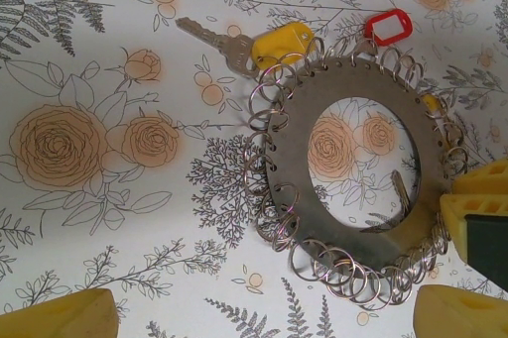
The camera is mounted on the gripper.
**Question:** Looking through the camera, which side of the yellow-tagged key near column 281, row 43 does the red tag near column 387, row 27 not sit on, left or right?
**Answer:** Left.

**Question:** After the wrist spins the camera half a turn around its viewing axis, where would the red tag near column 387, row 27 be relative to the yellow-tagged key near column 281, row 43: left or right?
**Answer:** Left.

